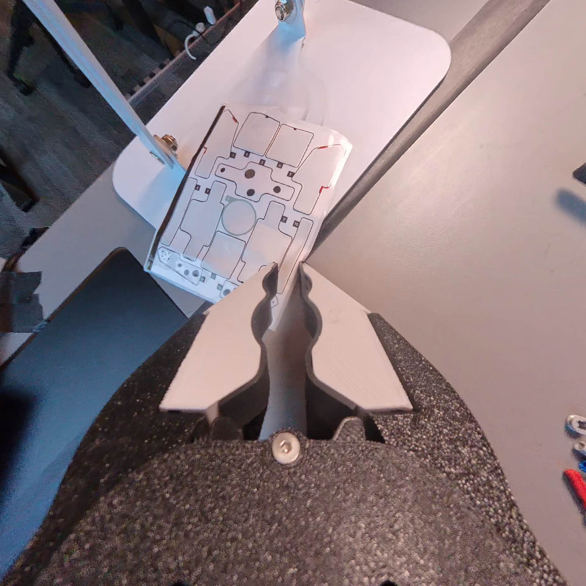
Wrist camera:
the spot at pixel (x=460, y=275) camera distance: 13.8 centimetres
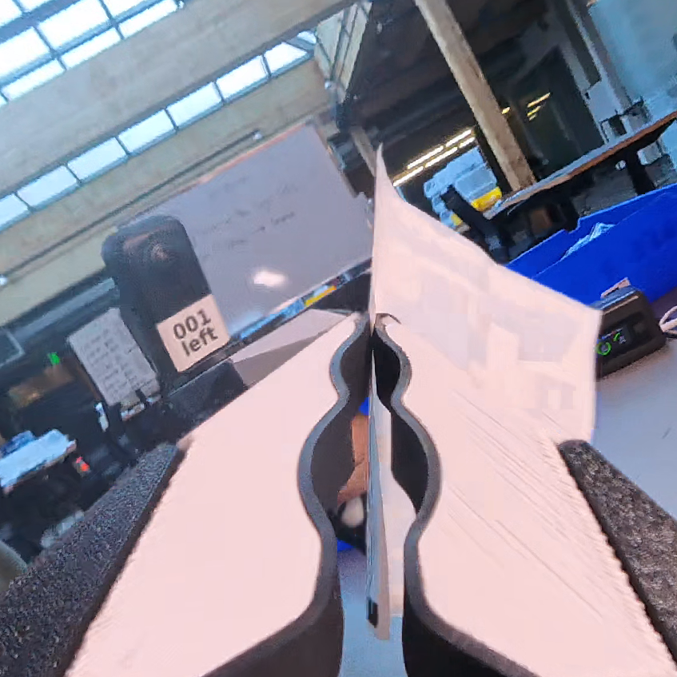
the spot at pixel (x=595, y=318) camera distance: 17.4 centimetres
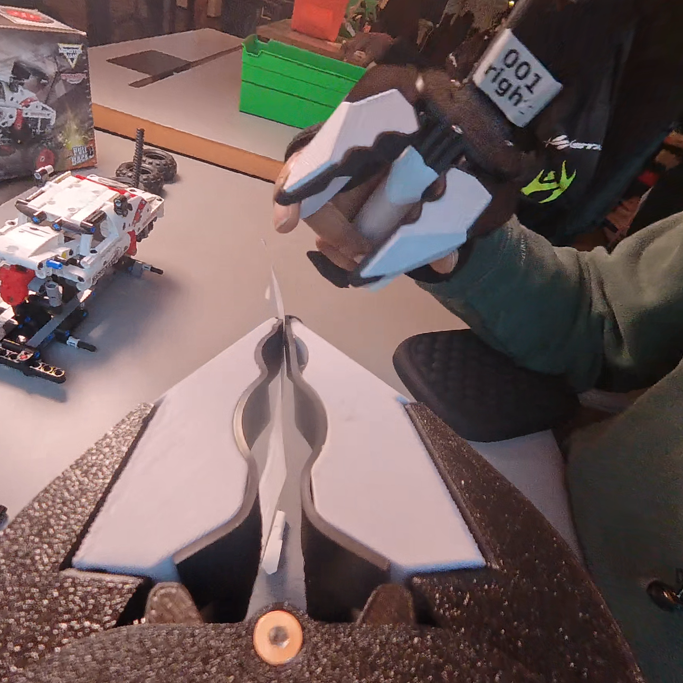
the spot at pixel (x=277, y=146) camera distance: 70.8 centimetres
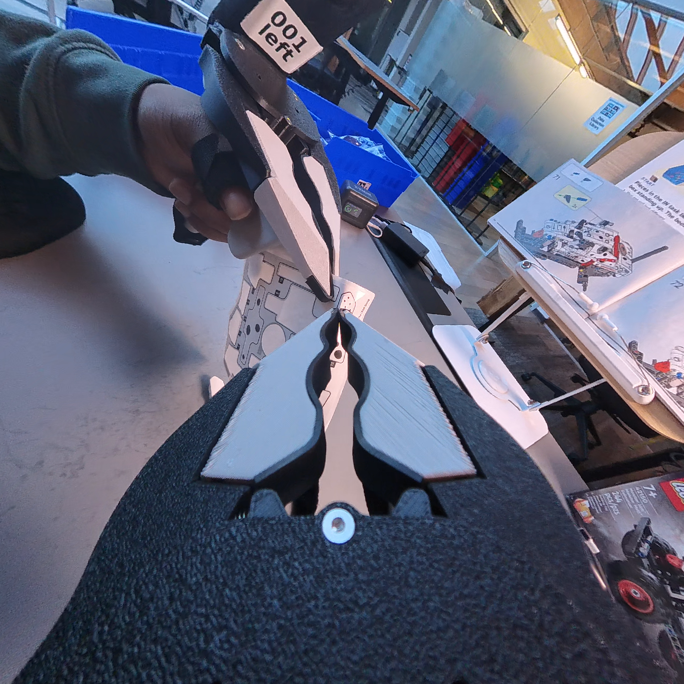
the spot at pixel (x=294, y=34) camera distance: 16.7 centimetres
